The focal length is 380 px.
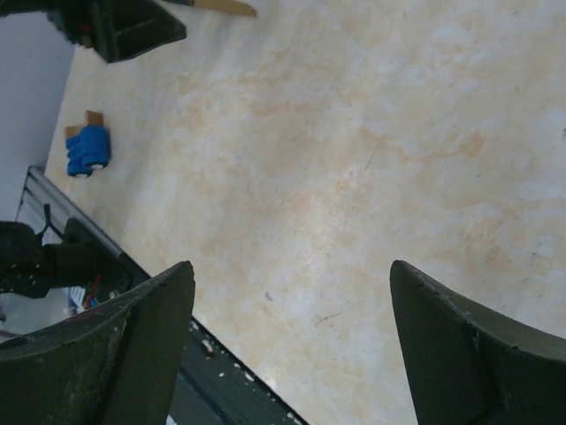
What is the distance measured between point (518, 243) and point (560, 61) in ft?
0.405

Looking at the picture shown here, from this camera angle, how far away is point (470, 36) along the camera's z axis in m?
0.278

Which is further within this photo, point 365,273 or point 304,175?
point 304,175

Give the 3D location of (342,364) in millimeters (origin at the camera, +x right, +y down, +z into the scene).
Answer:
(52, 132, 328)

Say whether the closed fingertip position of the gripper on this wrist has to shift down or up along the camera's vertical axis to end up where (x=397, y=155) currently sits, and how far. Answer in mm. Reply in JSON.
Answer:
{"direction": "up", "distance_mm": 68}

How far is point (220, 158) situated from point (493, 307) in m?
0.308

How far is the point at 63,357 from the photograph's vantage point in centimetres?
6.7

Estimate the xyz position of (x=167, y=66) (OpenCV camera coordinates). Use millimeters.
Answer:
(-150, -190, 506)

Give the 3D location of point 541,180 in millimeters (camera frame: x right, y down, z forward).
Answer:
(173, -22, 245)

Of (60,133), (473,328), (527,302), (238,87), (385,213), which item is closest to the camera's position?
(473,328)

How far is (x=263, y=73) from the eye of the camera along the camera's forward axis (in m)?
0.404

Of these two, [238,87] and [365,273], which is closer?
[365,273]

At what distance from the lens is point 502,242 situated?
258 millimetres

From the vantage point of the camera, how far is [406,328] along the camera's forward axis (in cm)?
12.6

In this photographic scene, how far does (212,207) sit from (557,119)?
1.089 ft

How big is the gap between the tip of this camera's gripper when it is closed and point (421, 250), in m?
0.177

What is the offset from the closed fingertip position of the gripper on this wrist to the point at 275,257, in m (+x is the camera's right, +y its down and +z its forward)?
(-0.011, 0.023, 0.231)

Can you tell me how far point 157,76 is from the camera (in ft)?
1.699

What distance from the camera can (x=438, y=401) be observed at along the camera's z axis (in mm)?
97

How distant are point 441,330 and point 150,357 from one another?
7.8cm

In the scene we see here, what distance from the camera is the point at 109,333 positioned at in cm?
8.3

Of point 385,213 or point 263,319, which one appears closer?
point 385,213

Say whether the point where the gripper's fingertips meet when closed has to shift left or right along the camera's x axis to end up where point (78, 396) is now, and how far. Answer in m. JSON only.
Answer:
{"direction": "left", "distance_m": 0.042}

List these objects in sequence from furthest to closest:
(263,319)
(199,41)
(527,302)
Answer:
(199,41) → (263,319) → (527,302)

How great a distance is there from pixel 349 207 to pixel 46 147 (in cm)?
67.7

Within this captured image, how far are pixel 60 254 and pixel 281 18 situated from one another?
414 millimetres

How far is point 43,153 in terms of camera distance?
2.490ft
